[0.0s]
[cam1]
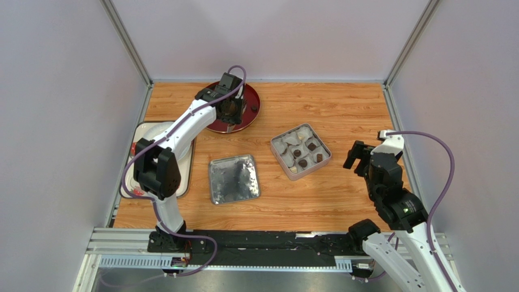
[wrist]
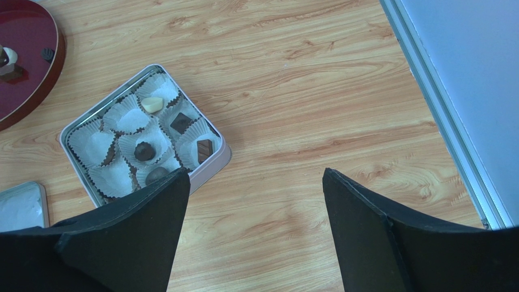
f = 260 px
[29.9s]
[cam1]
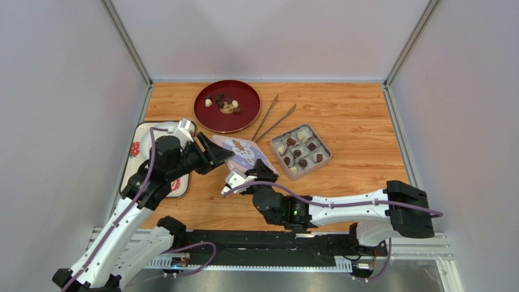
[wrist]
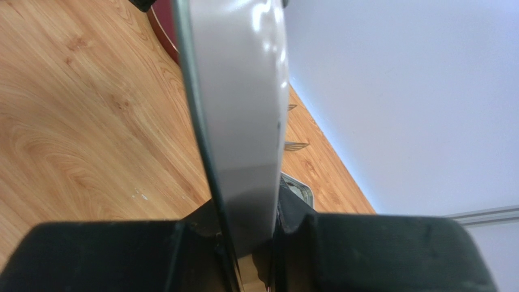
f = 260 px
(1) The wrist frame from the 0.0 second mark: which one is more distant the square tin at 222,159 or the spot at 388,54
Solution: spot at 388,54
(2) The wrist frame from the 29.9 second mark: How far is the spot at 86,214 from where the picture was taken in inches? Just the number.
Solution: 10.6
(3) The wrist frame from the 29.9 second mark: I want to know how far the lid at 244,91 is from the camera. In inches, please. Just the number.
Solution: 2.1
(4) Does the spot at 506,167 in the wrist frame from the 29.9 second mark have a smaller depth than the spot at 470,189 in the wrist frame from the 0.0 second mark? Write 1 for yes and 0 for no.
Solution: 0
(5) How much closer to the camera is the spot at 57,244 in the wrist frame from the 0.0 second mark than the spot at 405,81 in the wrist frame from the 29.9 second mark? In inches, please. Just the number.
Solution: 22.0
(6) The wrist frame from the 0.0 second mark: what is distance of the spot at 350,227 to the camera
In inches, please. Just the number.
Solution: 4.1
